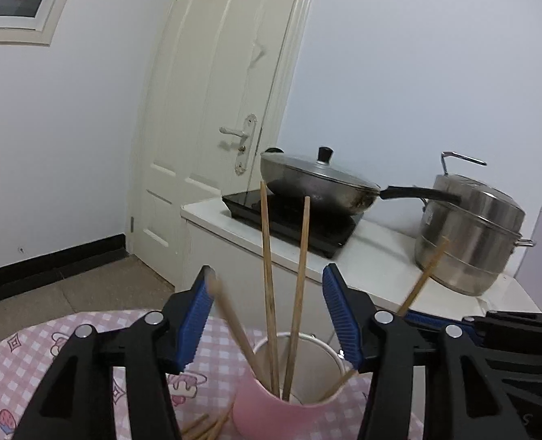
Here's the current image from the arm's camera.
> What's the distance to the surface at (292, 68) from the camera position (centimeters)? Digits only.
82.2
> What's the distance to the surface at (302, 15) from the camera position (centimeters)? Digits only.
74.1
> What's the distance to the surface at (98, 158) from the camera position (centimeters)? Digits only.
118.2
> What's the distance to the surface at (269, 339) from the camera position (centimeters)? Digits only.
19.7
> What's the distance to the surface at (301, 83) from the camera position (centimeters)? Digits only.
82.5
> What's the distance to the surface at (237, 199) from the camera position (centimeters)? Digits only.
54.4
